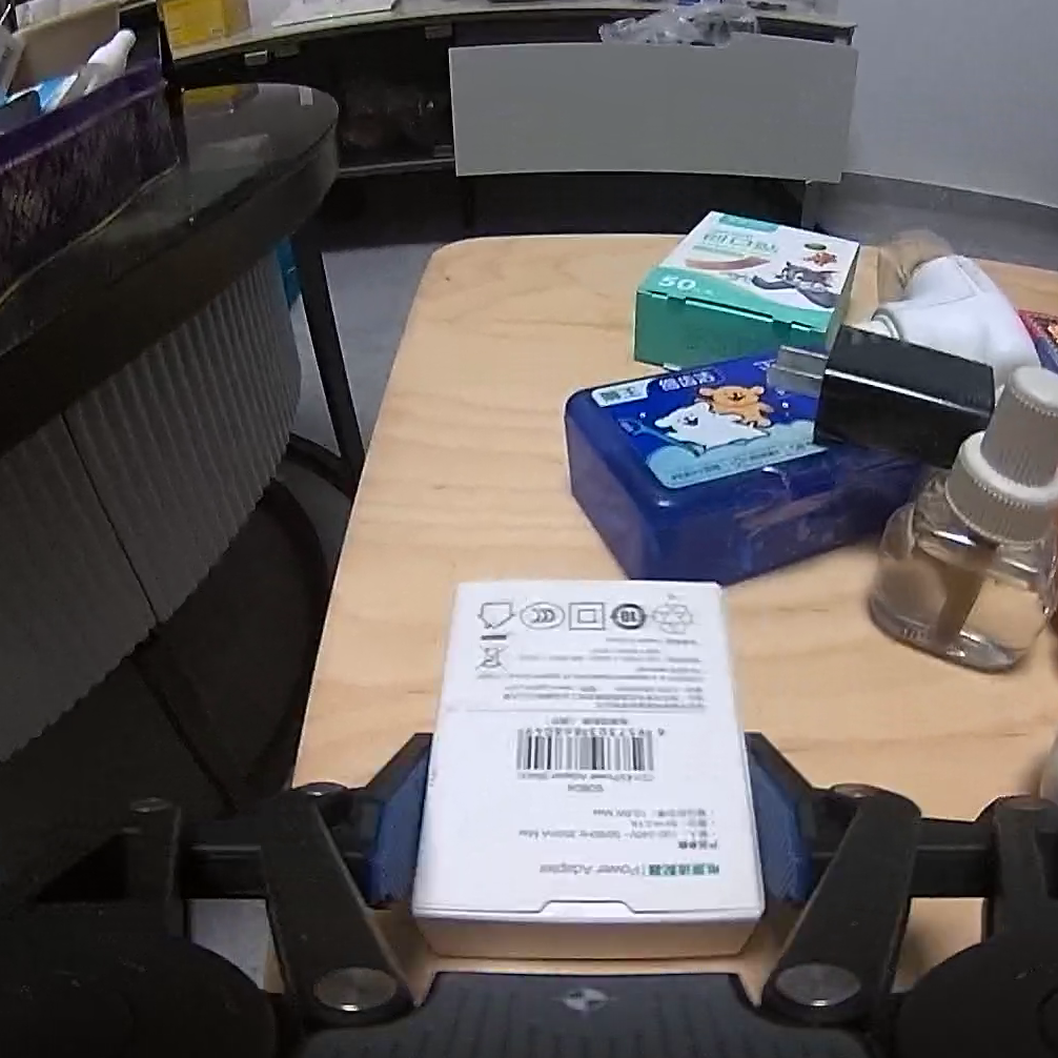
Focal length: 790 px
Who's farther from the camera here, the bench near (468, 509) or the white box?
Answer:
The bench
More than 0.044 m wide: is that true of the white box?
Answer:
Yes
